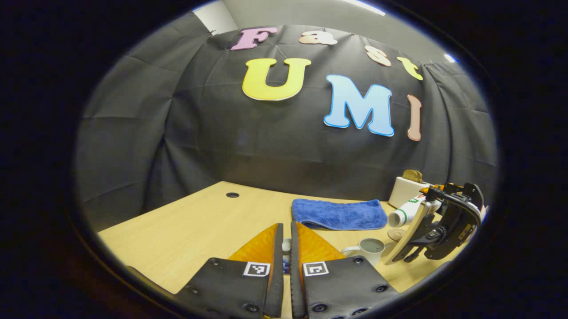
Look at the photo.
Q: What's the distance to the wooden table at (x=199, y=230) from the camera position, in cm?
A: Somewhere near 28.8 centimeters.
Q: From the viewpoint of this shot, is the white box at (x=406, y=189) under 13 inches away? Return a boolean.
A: false
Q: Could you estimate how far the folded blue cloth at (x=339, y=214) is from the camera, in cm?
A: 45.4 centimeters, roughly.
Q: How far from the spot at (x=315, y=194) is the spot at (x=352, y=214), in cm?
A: 29.1 centimeters or so.
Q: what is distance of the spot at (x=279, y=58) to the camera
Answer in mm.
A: I'd say 630 millimeters.
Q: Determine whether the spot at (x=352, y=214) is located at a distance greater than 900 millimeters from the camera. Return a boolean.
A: false
